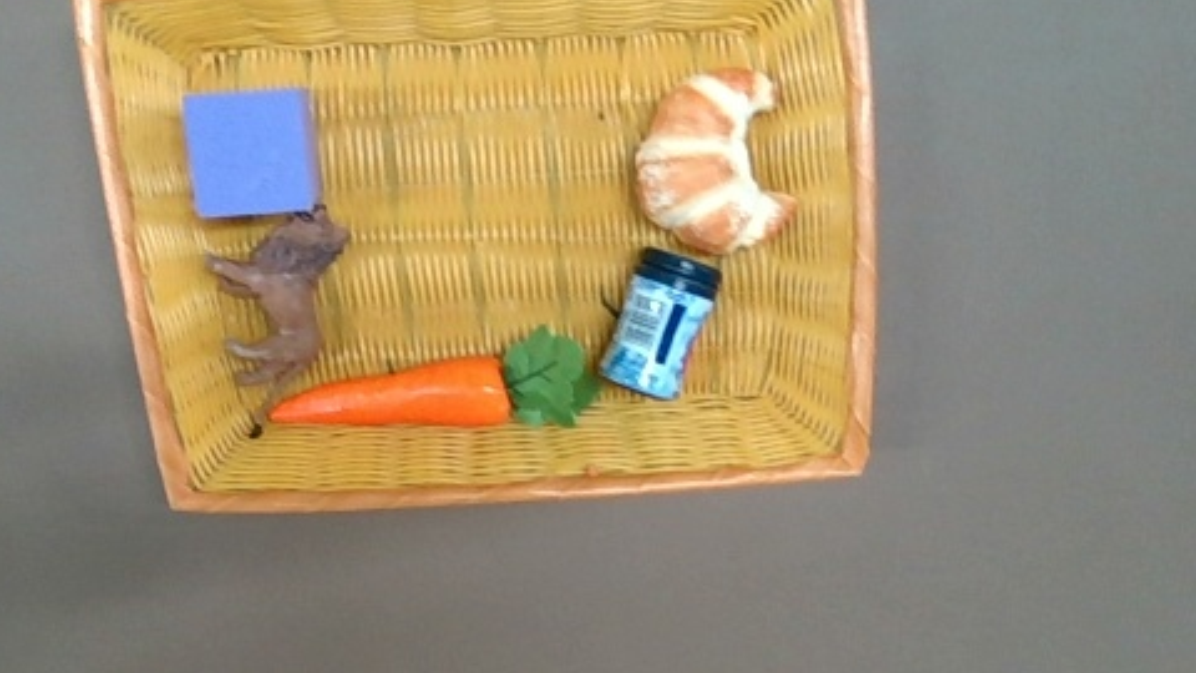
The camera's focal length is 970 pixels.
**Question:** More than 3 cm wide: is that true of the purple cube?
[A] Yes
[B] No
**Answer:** A

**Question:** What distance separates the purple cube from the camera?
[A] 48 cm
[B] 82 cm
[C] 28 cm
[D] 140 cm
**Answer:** A

